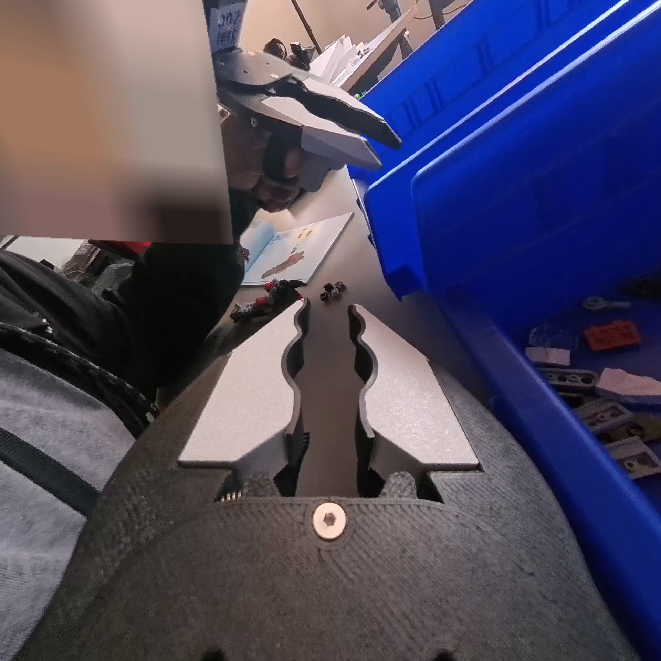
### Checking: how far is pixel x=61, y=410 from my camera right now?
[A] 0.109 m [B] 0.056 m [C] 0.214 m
[C] 0.214 m

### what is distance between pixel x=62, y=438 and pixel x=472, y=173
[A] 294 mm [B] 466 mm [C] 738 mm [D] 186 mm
[A] 294 mm

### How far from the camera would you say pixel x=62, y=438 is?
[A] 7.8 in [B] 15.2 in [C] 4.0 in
[A] 7.8 in

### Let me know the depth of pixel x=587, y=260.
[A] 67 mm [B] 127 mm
[B] 127 mm

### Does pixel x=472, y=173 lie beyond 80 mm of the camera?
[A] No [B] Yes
[B] Yes

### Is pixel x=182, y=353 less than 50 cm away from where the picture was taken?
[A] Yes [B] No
[A] Yes

